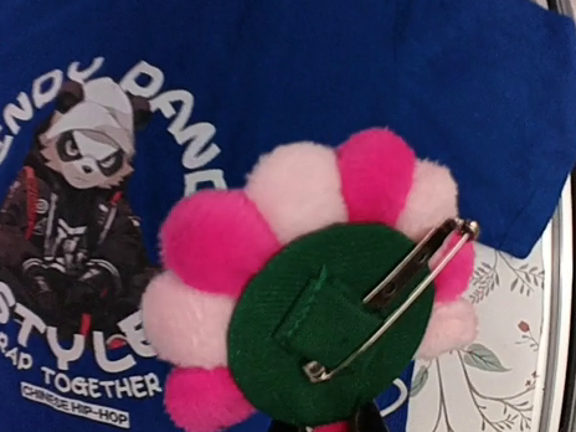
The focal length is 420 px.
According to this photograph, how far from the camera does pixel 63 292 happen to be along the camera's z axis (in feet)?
0.85

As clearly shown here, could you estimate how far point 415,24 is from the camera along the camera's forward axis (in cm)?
24.5

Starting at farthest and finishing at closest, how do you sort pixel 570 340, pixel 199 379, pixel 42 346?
pixel 42 346
pixel 570 340
pixel 199 379

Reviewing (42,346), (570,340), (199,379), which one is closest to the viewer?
(199,379)

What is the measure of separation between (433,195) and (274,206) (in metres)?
0.03

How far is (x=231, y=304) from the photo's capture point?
0.07m

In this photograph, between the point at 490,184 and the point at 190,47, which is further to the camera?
the point at 190,47

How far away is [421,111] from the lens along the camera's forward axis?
242 millimetres

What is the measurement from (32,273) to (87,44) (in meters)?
0.17

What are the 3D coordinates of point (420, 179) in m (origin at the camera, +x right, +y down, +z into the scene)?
(0.025, -0.007, 0.078)

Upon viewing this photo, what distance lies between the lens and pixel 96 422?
25.0cm

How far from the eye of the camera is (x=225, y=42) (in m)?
0.26

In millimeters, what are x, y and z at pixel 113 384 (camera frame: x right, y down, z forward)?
(-116, 111, 250)

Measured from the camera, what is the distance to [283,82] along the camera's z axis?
0.828 ft

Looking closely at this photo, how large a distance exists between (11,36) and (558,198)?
1.411 ft

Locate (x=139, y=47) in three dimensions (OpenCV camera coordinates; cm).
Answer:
(-10.5, -11.4, 26.6)

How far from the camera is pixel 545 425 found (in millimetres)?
222

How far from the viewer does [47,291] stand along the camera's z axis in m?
0.26

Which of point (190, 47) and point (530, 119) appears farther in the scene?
point (190, 47)

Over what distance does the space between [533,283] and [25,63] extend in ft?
1.31

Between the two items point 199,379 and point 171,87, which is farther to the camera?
point 171,87

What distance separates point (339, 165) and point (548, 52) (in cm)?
25.1

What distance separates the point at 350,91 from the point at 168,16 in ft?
0.46
